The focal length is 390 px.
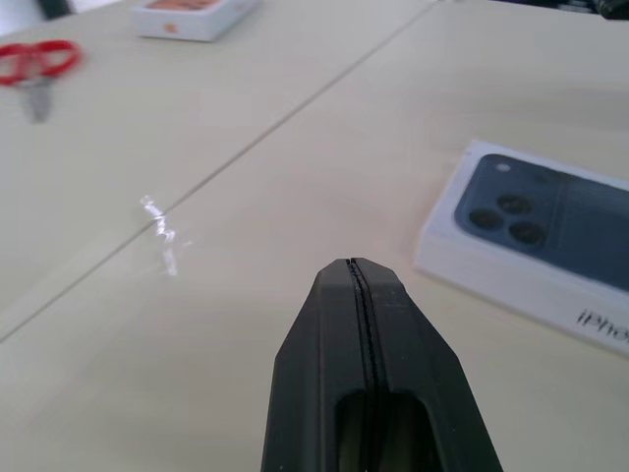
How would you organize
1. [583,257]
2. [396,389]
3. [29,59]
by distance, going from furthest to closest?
[29,59] → [583,257] → [396,389]

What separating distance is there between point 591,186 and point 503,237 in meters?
0.067

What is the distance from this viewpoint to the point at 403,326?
0.068 metres

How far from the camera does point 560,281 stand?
156 mm

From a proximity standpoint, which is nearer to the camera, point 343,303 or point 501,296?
point 343,303

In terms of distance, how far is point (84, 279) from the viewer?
0.632ft

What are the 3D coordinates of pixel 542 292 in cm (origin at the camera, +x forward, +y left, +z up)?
(16.2, -9.6, -2.3)

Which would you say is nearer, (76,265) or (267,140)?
(76,265)

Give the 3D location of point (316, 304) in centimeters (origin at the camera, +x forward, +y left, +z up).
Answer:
(7.4, 0.0, -1.3)

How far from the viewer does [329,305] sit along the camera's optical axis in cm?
7.2

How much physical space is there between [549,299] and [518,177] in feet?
0.224

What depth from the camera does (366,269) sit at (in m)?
0.087

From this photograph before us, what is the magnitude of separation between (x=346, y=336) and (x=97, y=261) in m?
0.181

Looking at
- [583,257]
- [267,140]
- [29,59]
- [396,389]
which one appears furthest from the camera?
[29,59]

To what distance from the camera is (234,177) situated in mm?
245

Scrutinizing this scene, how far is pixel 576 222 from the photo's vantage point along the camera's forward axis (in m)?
0.174

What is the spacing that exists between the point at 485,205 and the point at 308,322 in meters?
0.142

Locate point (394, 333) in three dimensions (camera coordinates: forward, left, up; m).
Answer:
(0.066, -0.014, -0.016)

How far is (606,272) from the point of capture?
154 mm

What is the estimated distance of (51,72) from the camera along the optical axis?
14.18 inches

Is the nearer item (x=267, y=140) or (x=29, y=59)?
(x=267, y=140)
